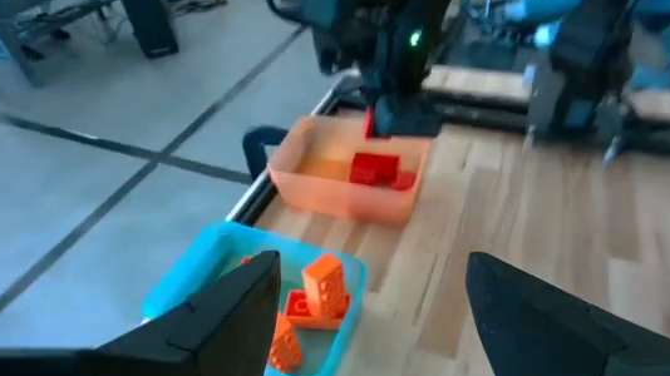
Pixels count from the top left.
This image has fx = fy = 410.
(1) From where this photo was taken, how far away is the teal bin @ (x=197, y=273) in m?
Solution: It's roughly 0.43 m from the lens.
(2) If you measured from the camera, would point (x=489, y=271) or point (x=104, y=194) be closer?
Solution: Point (x=489, y=271) is in front.
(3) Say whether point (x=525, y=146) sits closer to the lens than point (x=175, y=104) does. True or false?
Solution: true
